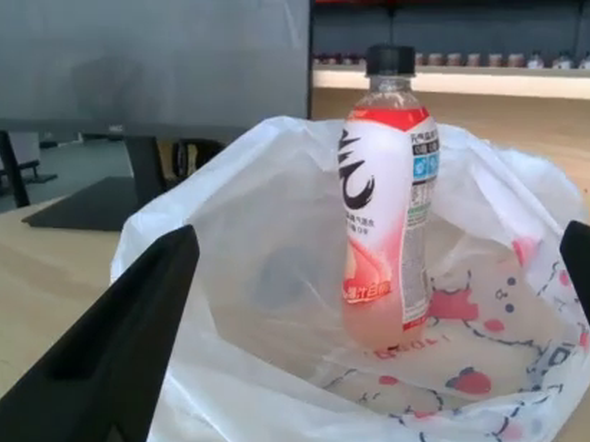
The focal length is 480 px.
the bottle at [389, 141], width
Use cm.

Around 5.5 centimeters.

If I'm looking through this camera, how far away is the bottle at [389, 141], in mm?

Around 282 millimeters.

